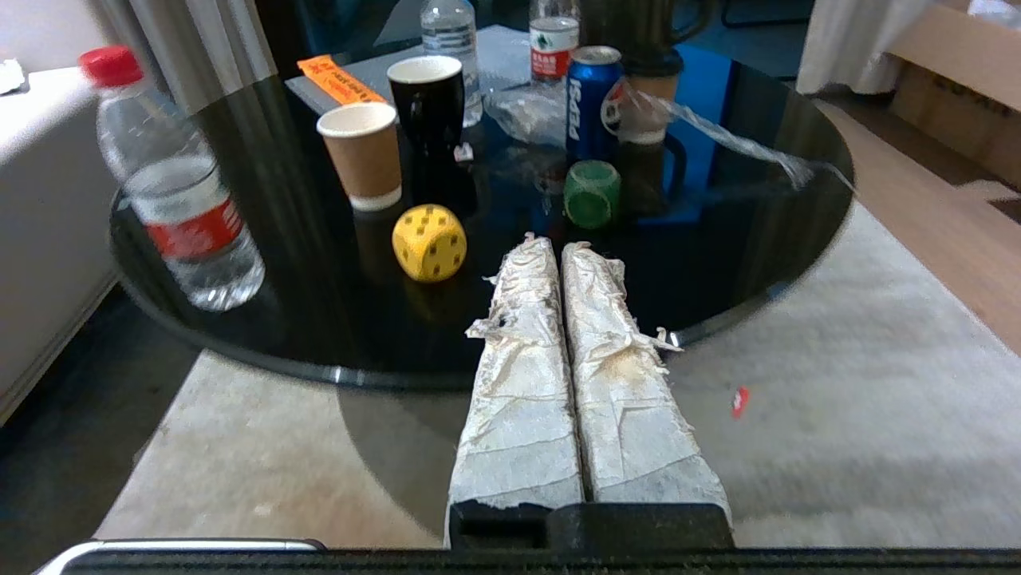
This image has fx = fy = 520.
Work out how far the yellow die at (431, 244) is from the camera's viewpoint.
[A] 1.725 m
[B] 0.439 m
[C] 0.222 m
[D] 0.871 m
B
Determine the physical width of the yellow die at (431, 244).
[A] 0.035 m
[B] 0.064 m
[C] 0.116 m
B
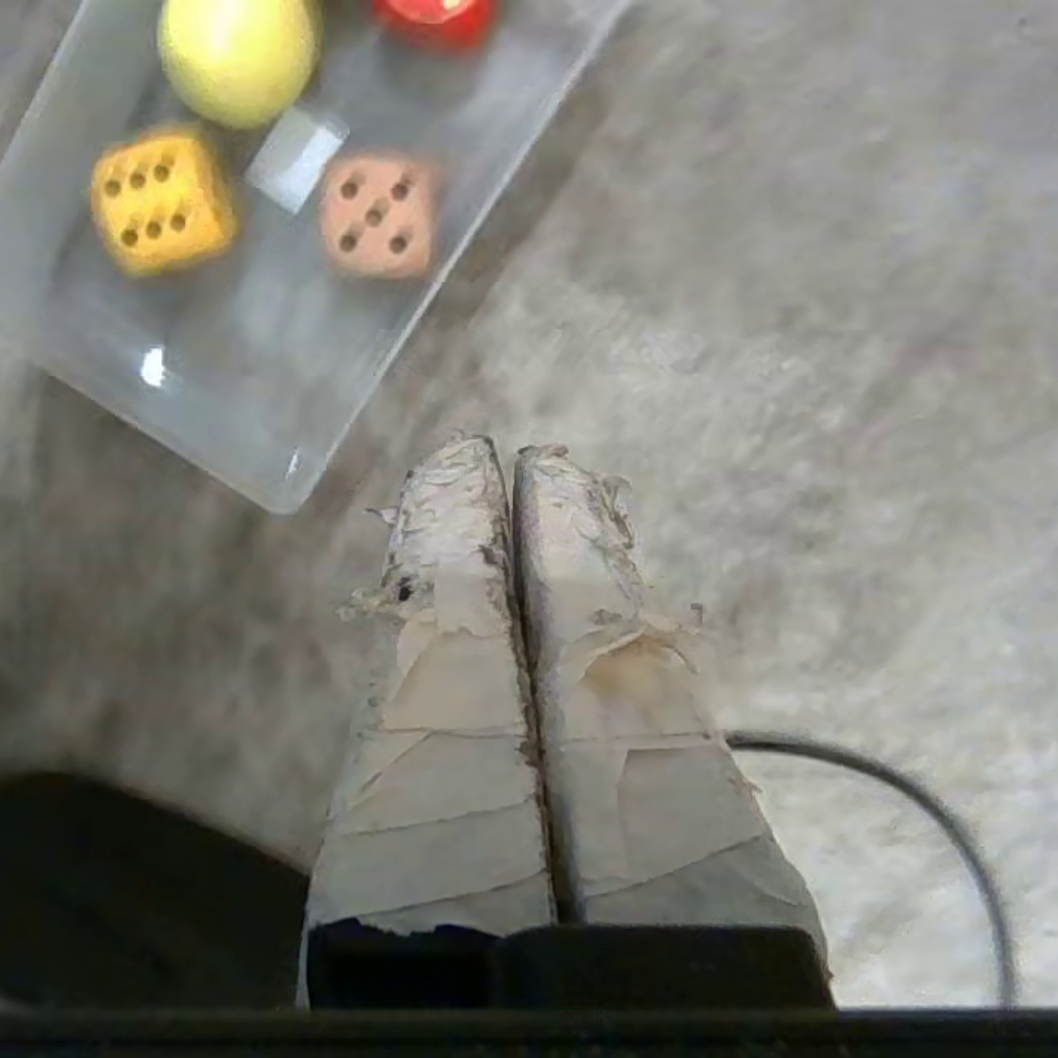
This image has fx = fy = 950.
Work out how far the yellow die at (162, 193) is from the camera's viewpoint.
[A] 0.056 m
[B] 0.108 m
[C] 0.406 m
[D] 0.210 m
C
